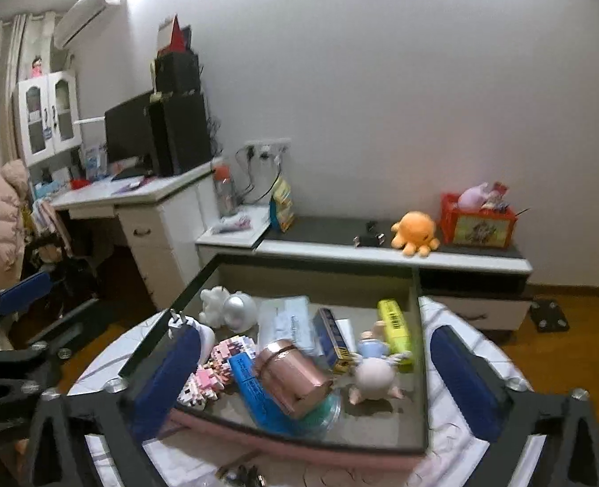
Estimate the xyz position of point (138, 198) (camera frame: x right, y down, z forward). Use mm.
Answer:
(-633, -178, 934)

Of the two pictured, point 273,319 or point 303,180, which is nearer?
point 273,319

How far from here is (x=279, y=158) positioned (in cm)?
125.5

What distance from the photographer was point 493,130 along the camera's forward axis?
0.910 metres

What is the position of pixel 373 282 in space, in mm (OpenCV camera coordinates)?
(93, 49, 335)

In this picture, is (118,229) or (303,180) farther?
(118,229)

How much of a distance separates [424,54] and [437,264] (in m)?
0.873

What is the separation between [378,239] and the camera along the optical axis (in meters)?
1.043

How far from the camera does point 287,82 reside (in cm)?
108.0

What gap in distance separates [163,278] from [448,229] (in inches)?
49.35

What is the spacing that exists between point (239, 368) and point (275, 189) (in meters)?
1.031

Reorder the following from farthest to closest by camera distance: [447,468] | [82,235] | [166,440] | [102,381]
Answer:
[82,235]
[102,381]
[166,440]
[447,468]

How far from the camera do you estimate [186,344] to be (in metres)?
0.095

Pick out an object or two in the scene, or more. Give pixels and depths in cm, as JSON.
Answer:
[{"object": "yellow tube", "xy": [393, 323], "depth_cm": 28.4}, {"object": "silver ball", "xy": [242, 310], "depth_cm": 29.7}, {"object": "copper tin", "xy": [295, 379], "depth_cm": 16.2}, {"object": "blue box", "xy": [248, 390], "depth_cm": 21.5}]

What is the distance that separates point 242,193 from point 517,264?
1.340m

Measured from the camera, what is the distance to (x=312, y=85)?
1.061 meters

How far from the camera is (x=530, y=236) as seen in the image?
105.1cm

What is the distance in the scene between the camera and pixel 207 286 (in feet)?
1.169
